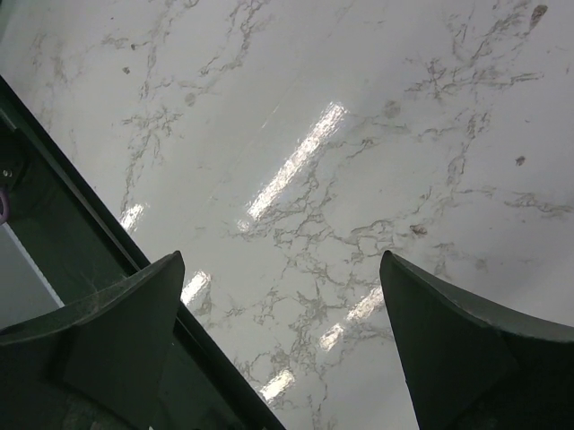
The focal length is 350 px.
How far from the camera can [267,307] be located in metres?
0.34

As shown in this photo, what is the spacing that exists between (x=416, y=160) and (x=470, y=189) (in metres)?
0.04

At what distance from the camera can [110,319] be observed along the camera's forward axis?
0.291ft

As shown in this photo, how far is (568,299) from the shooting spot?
0.783 ft

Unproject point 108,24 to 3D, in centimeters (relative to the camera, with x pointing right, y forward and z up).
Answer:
(-19.5, 38.0, 21.0)

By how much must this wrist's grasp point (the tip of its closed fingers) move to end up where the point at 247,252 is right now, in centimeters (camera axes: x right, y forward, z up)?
(-3.4, 18.8, -1.4)

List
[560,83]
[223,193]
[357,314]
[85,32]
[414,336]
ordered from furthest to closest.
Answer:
[85,32] → [223,193] → [357,314] → [560,83] → [414,336]

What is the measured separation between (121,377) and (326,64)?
0.884 ft

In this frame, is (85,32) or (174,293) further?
(85,32)

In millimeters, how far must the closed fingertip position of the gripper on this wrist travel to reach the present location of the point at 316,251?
163

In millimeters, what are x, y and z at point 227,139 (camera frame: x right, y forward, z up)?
(-55, 334, 73)

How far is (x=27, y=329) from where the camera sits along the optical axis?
0.07 metres

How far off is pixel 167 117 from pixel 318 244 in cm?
20.3

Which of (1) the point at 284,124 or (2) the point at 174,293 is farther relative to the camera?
(1) the point at 284,124

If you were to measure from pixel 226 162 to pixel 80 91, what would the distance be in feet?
0.72

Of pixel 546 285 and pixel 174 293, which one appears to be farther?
pixel 546 285

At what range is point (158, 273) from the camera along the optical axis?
122mm

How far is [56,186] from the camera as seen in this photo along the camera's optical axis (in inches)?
17.37

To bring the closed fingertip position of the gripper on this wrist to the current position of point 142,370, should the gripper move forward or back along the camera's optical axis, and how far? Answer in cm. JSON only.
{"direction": "back", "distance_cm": 4.1}

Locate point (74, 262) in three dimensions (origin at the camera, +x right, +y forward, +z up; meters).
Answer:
(-0.264, 0.436, -0.058)

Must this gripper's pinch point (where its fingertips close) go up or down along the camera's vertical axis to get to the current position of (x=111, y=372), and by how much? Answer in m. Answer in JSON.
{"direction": "down", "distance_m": 0.020}

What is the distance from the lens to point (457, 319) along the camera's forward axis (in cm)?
8.5

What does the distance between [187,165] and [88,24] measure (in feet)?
0.69

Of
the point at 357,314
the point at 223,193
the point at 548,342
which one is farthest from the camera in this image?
the point at 223,193

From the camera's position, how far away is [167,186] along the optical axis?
369mm

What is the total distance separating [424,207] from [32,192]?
1.573 ft

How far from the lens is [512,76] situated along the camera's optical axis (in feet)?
0.78
